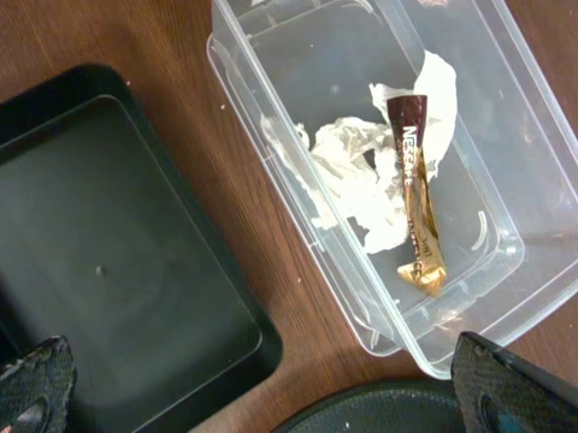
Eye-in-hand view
1. What is the depth value of pixel (213,357)?
[a] 0.17 m
[b] 0.32 m
[b]
2. Checking: how far is pixel (111,170) from my camera right now?
[a] 0.17 m
[b] 0.57 m
[c] 1.04 m
[d] 0.31 m
[d]
3. How far off is pixel (304,375) from whoever took this picture?
[a] 0.34 m
[b] 0.17 m
[c] 0.04 m
[d] 0.08 m
[a]
